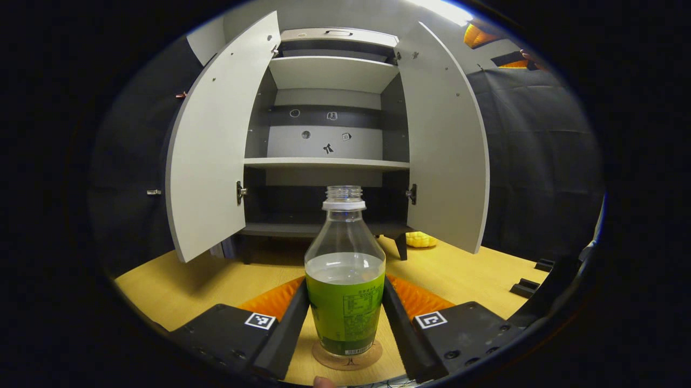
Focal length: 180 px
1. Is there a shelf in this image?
yes
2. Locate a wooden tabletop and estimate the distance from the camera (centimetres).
(x=216, y=280), 29.5 centimetres
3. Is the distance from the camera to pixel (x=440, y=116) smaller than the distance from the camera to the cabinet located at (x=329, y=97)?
yes
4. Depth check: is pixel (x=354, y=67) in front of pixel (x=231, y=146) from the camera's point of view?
no
